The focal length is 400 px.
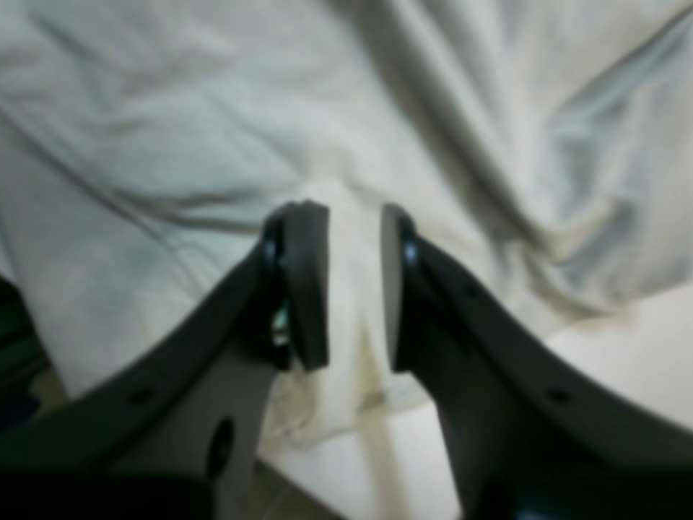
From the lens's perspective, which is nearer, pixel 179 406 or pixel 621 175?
pixel 179 406

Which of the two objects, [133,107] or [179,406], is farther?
[133,107]

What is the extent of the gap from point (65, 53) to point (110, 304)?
10.9 cm

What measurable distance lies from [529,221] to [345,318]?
0.10 metres

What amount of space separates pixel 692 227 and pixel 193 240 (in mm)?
247

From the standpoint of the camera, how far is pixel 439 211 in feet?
0.62

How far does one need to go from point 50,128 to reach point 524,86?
213 millimetres

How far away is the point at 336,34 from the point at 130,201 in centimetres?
11.8

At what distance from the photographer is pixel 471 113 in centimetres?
18.0

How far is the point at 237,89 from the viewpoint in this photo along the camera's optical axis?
0.18 meters

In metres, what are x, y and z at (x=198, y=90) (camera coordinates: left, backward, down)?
(0.065, -0.175, -0.075)

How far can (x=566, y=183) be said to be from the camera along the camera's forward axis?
0.19m

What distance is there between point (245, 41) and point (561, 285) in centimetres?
18.9

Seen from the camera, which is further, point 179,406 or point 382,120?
point 382,120

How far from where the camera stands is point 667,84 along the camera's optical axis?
18.9 cm

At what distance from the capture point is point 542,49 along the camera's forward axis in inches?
7.39

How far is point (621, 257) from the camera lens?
193 mm

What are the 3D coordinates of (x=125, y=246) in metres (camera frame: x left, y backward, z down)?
(0.099, -0.178, -0.006)

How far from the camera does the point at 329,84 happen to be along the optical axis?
183 mm

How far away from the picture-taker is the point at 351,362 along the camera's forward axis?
190 millimetres

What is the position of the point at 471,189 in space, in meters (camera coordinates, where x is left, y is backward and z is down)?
(-0.061, -0.193, -0.035)
